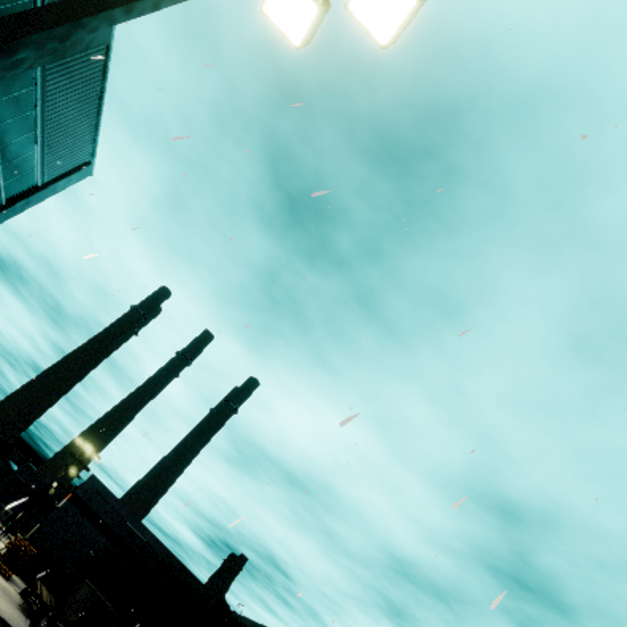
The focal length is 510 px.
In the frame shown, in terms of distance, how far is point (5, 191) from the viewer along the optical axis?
64.7 ft

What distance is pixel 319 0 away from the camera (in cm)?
565

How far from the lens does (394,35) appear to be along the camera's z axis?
5304 mm

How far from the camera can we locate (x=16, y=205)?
20.5 metres

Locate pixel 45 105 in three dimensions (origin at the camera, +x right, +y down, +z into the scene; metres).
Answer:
(-9.03, -7.09, 17.01)

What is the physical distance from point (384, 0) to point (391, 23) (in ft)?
0.73

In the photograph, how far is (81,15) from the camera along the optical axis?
11.2 ft

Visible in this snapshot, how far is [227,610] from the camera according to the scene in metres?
60.1

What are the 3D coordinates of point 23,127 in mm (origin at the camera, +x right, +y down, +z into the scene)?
(-9917, -6431, 17329)

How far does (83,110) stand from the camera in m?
18.9

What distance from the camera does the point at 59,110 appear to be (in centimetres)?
1780

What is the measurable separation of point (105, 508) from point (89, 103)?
51.3 metres

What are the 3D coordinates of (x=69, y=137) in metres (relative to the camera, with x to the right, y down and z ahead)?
(-9.46, -6.93, 19.64)

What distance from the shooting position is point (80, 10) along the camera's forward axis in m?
3.42
